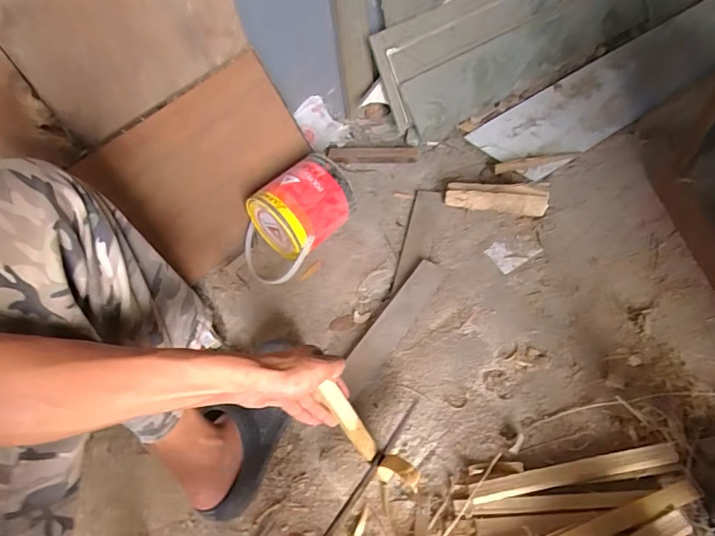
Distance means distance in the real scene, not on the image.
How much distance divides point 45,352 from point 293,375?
0.658 ft

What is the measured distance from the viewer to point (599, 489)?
59.6cm

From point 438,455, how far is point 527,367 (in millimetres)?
202

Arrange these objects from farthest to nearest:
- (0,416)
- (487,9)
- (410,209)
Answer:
(487,9) → (410,209) → (0,416)

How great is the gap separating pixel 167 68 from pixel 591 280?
2.686ft

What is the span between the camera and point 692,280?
784mm

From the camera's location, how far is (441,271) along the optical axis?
83.7cm

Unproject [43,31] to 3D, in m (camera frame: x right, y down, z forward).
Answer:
(-0.438, -0.331, 0.618)

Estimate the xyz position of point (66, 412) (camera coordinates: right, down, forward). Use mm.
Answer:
(-219, 109, 334)

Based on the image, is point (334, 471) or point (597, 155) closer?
point (334, 471)

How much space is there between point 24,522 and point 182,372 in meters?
0.154

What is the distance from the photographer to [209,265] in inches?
34.84

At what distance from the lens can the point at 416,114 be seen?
1.047m

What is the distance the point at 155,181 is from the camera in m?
0.791

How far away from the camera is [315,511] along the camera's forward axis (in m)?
0.643

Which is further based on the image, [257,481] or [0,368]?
[257,481]

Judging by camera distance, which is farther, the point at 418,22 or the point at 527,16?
the point at 527,16

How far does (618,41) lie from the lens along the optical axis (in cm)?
129.2

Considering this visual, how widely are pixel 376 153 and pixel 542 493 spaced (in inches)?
30.06

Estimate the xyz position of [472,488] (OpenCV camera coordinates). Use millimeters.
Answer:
(153, 295, 596)

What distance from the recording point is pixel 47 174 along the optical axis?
1.273ft

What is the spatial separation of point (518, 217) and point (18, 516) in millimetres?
865

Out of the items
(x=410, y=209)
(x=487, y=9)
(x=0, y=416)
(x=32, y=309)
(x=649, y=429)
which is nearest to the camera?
(x=0, y=416)
